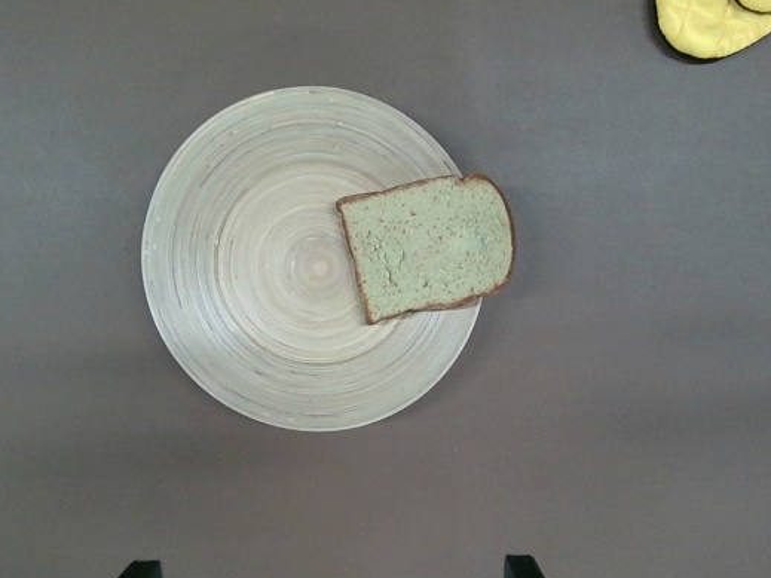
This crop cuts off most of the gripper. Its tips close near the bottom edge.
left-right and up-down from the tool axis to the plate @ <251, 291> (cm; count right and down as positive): (-10.4, -8.4)
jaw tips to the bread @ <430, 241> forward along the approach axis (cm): 34.4
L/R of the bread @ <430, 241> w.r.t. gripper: right
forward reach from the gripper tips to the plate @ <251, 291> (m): 0.386
